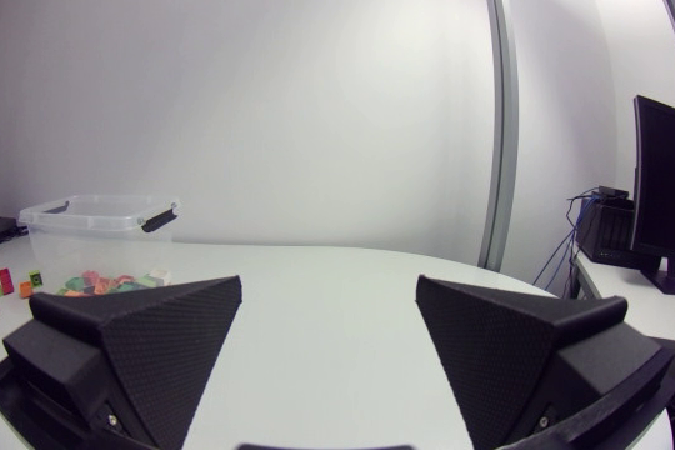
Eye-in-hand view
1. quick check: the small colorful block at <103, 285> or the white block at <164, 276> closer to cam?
the small colorful block
